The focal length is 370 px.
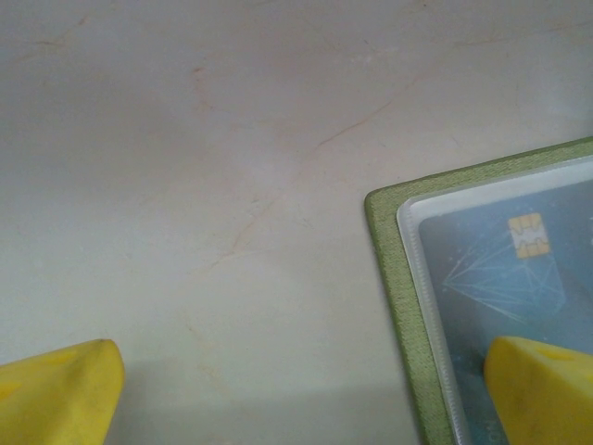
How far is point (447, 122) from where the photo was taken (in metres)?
0.10

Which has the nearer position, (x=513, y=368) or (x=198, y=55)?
(x=513, y=368)

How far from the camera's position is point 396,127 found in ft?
0.35

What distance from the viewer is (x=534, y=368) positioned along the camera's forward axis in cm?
7.6

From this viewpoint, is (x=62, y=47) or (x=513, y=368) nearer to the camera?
(x=513, y=368)

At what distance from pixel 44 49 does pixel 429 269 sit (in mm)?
139

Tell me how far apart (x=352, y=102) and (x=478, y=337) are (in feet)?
0.25

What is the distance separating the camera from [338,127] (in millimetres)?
108

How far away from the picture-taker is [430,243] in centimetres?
10.3

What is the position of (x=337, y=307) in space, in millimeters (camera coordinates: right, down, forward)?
(12, 24, 104)

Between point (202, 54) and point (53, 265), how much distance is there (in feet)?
0.26

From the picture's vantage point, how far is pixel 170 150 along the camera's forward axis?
0.365ft

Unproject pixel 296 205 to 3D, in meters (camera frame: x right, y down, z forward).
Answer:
(0.000, -0.005, 0.107)

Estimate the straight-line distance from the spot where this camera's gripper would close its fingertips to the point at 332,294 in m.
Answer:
0.02

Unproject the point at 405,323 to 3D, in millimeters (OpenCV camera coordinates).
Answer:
(30, 28, 102)

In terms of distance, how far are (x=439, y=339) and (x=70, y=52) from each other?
0.14 m

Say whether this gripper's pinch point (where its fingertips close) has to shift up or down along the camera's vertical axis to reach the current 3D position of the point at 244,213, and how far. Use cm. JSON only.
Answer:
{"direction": "up", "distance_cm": 3.7}

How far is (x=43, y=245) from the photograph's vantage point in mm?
113

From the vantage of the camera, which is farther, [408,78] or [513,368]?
[408,78]

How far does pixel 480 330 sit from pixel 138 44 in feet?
0.44

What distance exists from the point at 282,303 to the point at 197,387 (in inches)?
1.38

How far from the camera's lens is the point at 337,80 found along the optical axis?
109 mm

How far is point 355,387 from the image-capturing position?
0.336 feet

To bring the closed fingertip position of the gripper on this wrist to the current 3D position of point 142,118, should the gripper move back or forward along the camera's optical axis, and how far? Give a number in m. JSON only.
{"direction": "forward", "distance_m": 0.019}

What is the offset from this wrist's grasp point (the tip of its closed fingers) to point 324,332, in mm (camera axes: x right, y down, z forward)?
(6, -3, 11)
